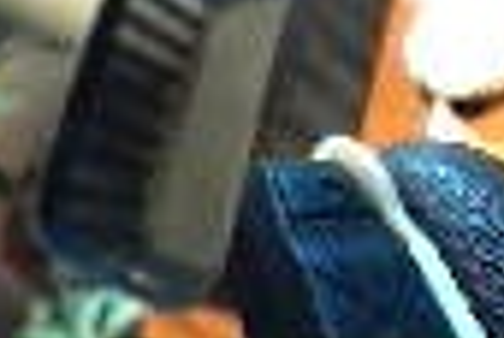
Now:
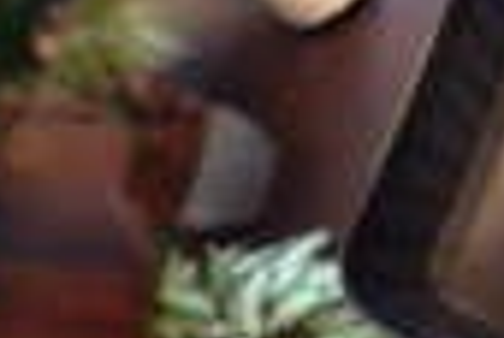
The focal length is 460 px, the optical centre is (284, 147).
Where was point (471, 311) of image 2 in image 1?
[194, 253]
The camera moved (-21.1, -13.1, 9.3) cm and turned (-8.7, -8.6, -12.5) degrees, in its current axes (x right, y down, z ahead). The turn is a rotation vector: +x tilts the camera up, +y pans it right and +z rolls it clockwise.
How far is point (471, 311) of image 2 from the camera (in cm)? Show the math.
In image 1: (194, 253)
Lens distortion: too large to triangulate
Depth ≈ 39.9 cm
